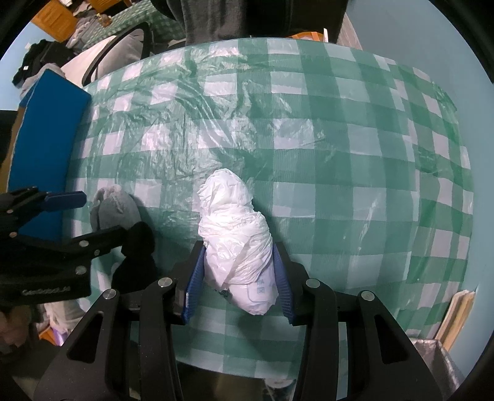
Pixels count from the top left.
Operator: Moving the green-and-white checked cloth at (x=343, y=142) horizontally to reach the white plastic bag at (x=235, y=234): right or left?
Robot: left
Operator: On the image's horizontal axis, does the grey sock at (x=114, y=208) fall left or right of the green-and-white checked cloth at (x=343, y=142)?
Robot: left
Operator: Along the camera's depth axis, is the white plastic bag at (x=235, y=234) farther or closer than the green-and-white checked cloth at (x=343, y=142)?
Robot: closer
